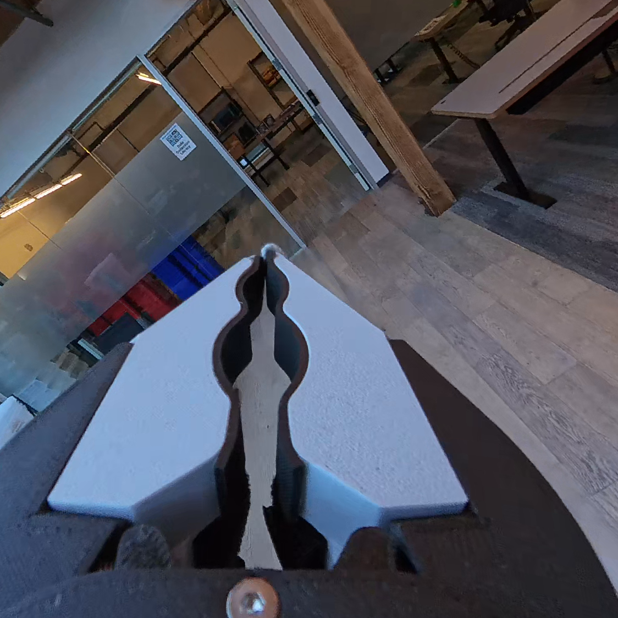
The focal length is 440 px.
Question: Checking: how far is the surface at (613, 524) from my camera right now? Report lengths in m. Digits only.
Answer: 1.50

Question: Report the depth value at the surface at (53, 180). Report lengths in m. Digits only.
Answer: 4.03

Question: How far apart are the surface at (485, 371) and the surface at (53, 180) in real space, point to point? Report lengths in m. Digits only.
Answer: 4.10

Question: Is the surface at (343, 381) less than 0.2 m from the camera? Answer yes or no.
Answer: yes

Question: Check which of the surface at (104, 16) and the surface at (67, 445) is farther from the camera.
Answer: surface at (104, 16)

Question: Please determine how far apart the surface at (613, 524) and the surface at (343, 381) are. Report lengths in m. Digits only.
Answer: 1.81

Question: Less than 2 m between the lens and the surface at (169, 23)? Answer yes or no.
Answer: no

